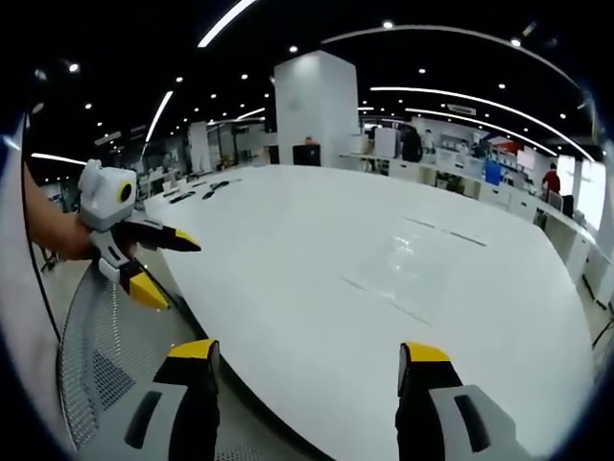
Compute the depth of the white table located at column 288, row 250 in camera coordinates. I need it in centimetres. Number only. 42.8
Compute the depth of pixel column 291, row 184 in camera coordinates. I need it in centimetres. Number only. 96.4
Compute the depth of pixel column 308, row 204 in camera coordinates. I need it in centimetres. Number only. 68.8
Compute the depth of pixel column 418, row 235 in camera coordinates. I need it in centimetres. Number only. 46.1
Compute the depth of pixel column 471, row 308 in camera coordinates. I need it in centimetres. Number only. 24.1
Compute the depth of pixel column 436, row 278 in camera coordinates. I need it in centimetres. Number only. 31.8
